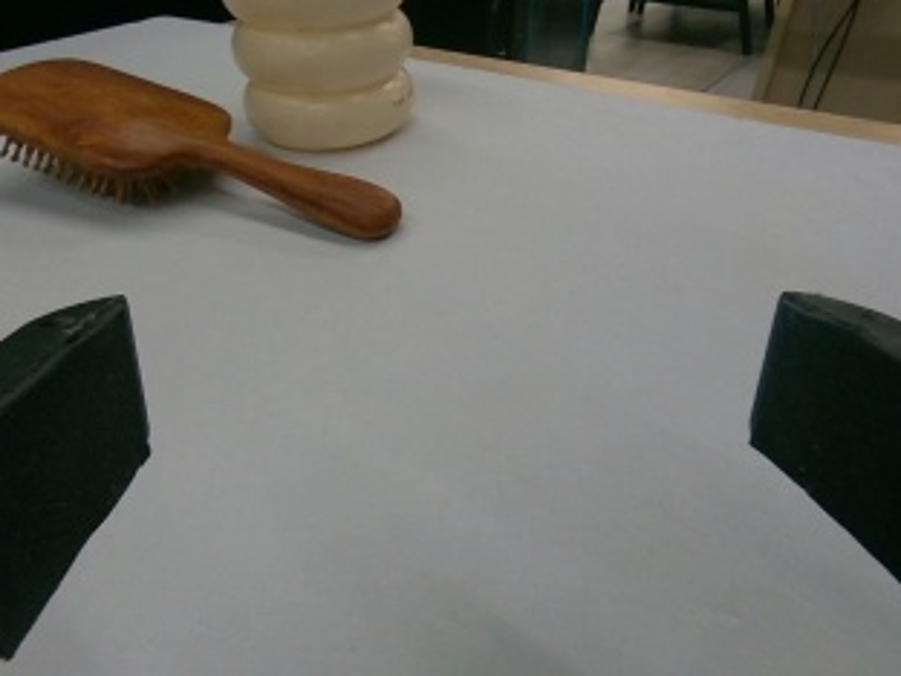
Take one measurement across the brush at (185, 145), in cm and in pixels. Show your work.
Actual span ≈ 5.2 cm
Edge pixels: (170, 192), (201, 98)
Span in pixels = √((201 - 170)² + (192 - 98)²) = 99 px
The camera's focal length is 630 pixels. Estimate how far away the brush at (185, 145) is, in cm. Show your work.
Distance from the camera = focal length × actual span / span in pixels = 630 × 5.2 / 99 = 33.1 cm
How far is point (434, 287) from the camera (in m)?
0.25
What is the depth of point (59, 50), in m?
0.59
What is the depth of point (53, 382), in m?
0.07
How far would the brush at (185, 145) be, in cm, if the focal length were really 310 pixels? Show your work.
Distance from the camera = focal length × actual span / span in pixels = 310 × 5.2 / 99 = 16.3 cm
